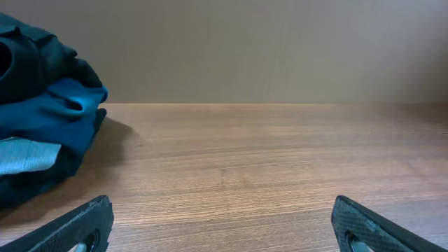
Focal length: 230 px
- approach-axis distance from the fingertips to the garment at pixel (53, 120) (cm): 20.2
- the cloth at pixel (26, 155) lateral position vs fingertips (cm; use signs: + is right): -23.8
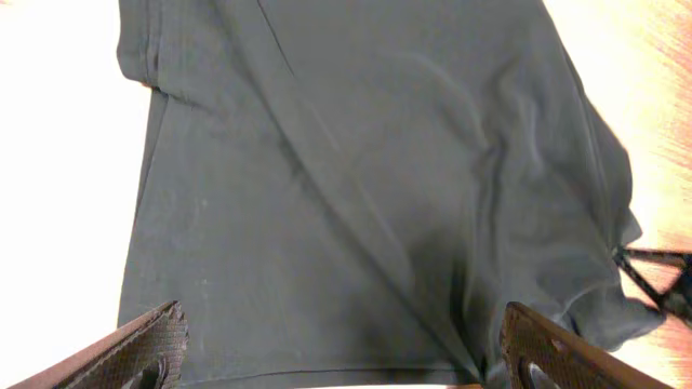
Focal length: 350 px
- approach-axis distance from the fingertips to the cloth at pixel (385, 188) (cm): 22.4
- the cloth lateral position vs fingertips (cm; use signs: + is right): 3.6
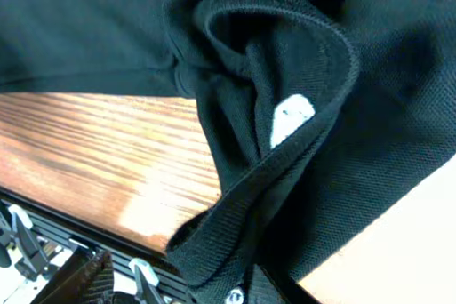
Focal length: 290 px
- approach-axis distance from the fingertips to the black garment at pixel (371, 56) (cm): 4.9
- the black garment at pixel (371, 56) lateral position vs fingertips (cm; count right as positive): 7.3
